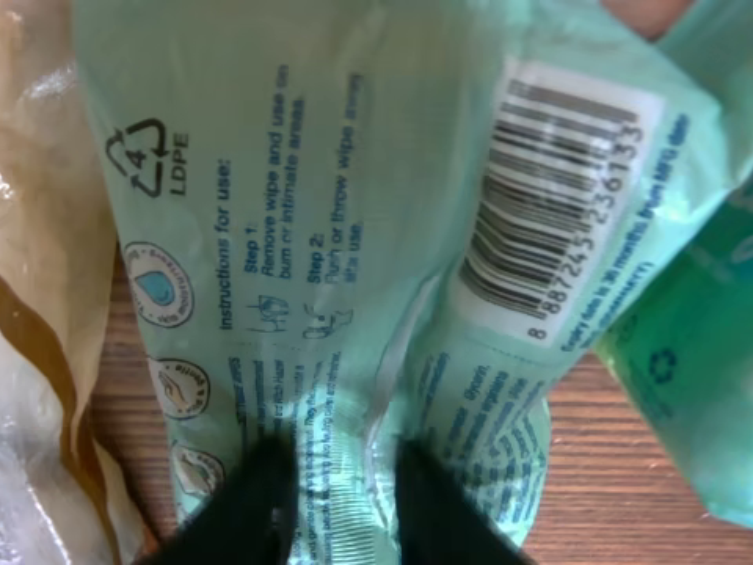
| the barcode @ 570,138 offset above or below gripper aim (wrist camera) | up 6 centimeters |
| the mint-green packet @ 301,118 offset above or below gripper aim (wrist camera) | up 6 centimeters |
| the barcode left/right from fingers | right 3 centimeters |
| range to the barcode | 6 centimeters |
